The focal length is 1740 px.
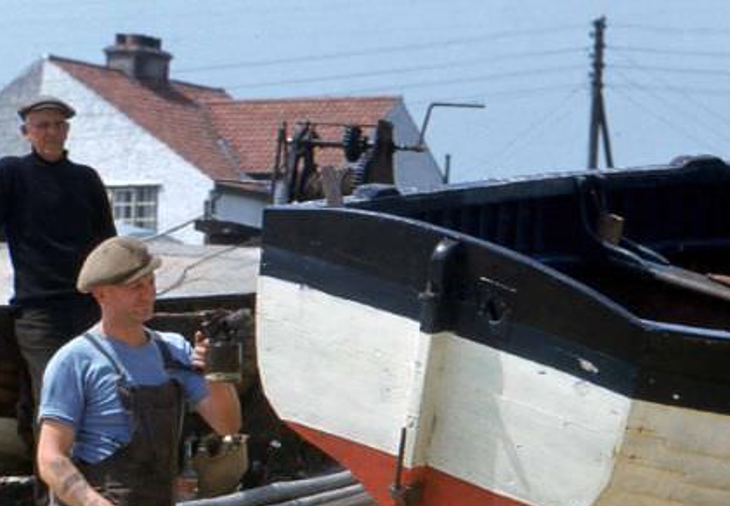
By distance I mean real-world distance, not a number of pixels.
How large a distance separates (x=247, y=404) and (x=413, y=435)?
14.5 ft

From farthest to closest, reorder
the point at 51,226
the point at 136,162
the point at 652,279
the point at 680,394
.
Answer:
the point at 136,162, the point at 51,226, the point at 652,279, the point at 680,394

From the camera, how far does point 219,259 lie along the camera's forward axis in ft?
50.3

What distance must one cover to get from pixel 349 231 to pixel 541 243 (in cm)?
161

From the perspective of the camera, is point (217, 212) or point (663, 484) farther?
point (217, 212)

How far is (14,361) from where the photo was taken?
8.33 m

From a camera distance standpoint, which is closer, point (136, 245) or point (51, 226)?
point (136, 245)

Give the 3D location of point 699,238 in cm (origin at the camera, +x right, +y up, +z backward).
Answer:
(142, 6, -745)

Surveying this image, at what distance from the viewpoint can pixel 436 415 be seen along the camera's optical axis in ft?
16.0

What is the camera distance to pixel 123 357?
16.8ft

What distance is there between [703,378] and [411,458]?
914 millimetres

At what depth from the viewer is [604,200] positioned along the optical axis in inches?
273

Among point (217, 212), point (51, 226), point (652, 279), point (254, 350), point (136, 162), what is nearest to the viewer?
point (652, 279)

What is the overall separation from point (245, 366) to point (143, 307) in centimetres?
402

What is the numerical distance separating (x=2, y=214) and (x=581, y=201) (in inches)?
101

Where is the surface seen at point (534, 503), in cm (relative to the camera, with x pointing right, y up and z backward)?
(45, -67, -463)

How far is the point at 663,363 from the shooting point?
4.36 m

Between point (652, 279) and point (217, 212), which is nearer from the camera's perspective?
point (652, 279)

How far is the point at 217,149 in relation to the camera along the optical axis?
4091 cm

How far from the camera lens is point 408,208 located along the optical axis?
592 centimetres

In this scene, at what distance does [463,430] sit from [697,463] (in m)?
0.68

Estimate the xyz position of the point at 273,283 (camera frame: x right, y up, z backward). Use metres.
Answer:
(-0.29, -0.10, -5.44)

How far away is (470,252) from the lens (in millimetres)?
4773
